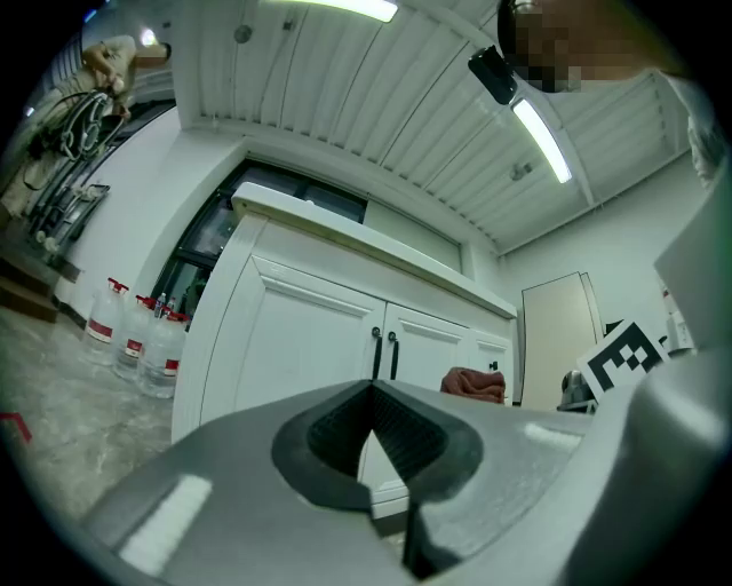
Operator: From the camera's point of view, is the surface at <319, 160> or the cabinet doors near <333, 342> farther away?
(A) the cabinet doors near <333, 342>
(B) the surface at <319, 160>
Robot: (B) the surface at <319, 160>
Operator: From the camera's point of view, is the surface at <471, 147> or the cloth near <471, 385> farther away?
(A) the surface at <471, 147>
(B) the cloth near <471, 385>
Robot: (A) the surface at <471, 147>
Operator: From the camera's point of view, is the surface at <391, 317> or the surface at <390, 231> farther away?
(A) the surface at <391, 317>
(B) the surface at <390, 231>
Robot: (B) the surface at <390, 231>
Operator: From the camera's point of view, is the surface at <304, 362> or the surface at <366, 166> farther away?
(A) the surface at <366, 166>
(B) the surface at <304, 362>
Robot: (A) the surface at <366, 166>
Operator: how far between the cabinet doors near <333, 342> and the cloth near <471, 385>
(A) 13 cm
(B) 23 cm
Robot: (B) 23 cm
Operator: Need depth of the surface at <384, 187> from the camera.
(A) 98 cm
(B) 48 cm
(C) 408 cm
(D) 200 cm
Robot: (D) 200 cm
